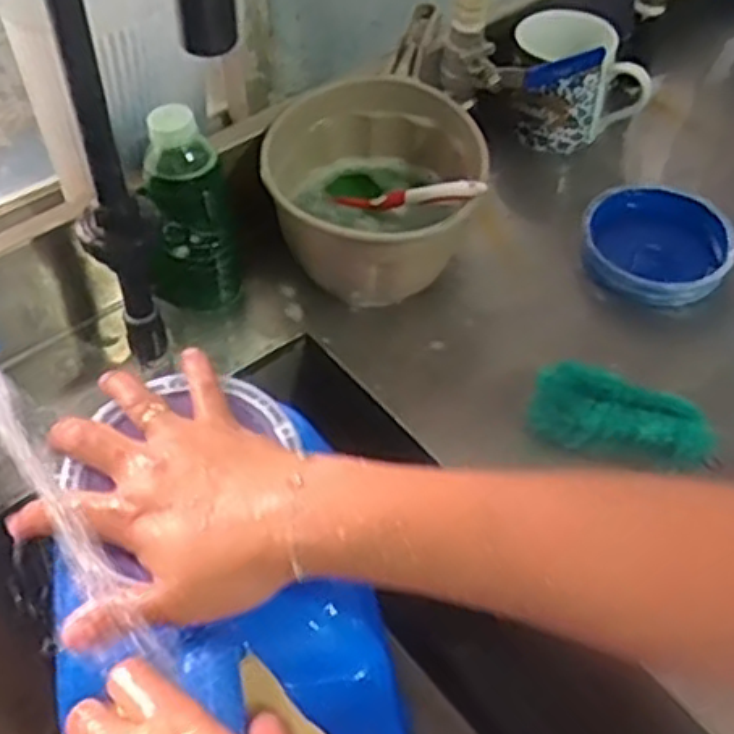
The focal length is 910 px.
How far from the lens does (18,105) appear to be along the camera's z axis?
2.352 feet

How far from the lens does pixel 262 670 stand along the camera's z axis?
1.365ft

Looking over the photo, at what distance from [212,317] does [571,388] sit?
0.972 feet

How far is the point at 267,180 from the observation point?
0.671 m

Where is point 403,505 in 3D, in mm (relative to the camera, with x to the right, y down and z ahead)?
(15, 56, 371)

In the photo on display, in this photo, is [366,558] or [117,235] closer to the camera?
[366,558]

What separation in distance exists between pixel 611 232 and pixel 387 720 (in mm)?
512

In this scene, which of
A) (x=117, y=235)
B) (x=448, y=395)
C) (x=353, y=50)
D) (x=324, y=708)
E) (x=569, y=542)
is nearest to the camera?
(x=569, y=542)

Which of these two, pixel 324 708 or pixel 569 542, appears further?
pixel 324 708

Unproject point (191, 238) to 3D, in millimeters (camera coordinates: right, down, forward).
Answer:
(-131, -96, 673)

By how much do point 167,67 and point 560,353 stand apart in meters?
0.367

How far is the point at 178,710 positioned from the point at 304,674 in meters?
0.084

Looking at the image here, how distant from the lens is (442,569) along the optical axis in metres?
0.370

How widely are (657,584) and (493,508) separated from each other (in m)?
0.068

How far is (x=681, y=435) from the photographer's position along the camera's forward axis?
628 mm

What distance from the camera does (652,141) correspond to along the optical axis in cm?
122.3

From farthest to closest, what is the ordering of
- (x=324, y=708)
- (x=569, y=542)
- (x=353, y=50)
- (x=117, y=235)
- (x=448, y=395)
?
1. (x=353, y=50)
2. (x=448, y=395)
3. (x=117, y=235)
4. (x=324, y=708)
5. (x=569, y=542)

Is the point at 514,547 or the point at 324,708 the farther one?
the point at 324,708

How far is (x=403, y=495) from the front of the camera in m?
0.373

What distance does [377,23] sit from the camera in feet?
2.845

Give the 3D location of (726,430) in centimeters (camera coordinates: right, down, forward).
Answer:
(27.1, 4.8, 68.7)

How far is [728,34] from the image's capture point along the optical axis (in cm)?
105.2

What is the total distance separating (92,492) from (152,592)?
6.2 centimetres
